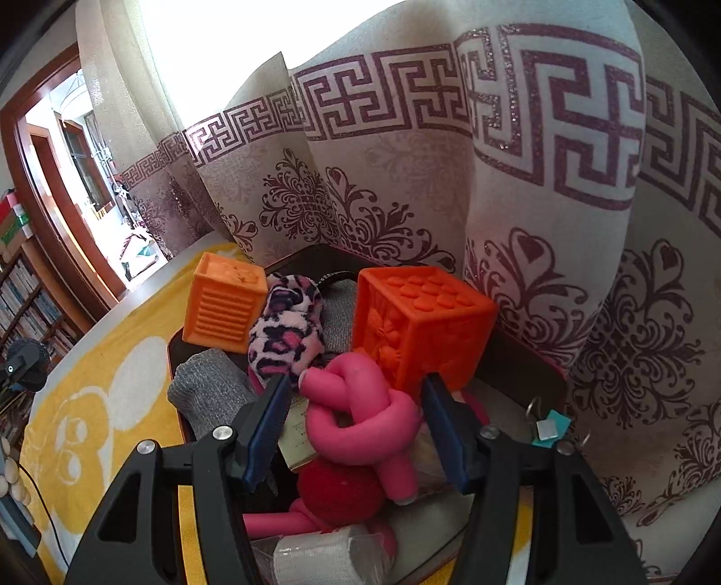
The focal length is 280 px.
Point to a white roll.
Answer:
(315,558)

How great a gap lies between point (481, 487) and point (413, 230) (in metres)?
0.161

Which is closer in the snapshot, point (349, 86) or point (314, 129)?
point (349, 86)

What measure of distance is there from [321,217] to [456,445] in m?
0.305

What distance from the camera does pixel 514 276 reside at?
103mm

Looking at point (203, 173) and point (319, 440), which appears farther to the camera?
point (203, 173)

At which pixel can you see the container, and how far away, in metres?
(522, 365), 0.131 metres

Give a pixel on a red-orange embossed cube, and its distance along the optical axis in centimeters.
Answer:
(418, 324), 10.6 centimeters

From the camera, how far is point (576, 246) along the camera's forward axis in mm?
69

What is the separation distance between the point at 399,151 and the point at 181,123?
0.757 ft

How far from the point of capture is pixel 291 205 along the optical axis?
0.327 metres

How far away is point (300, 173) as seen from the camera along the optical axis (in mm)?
288

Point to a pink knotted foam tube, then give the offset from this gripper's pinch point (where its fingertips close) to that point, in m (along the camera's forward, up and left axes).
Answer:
(360, 418), offset (-0.033, -0.005, -0.001)

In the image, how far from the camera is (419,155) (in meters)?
0.140

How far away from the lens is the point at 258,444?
0.240ft

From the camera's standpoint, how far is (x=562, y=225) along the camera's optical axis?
0.067m

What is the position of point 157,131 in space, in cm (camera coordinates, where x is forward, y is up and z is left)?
(32.5, 31.6, 35.5)

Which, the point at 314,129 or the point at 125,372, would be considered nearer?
the point at 314,129

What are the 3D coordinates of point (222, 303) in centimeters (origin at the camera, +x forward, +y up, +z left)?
(17.2, 0.2, 9.0)

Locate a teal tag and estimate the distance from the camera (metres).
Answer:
[549, 427], 0.086 metres

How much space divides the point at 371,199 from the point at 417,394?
124 mm

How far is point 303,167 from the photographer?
27.2cm

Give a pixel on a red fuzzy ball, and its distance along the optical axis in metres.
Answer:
(338, 488), 0.095 metres
